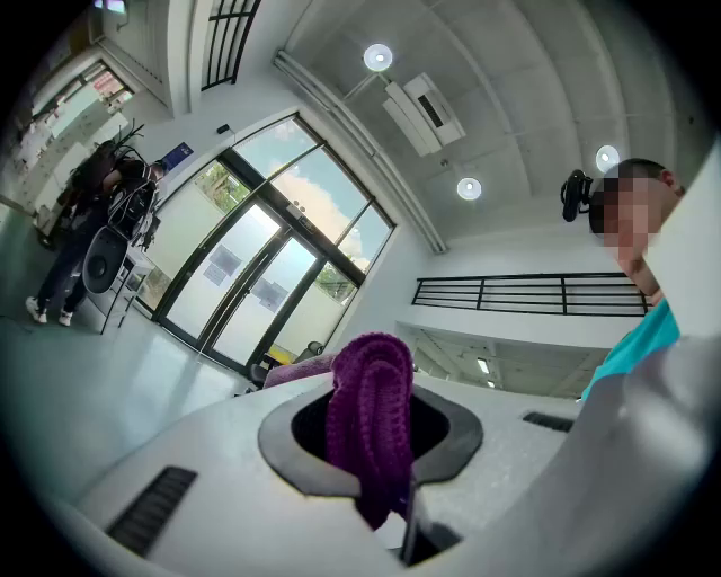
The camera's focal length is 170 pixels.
What distance is there between the surface at (x=478, y=215) and the surface at (x=303, y=285)?
Straight line: 15.1 feet.
What is the true 3D distance from the surface at (x=385, y=232) to the surface at (x=309, y=178)?
7.4 feet or so.
So how far away from us is the surface at (x=385, y=232) in this picture?
Estimated at 14.2 feet.
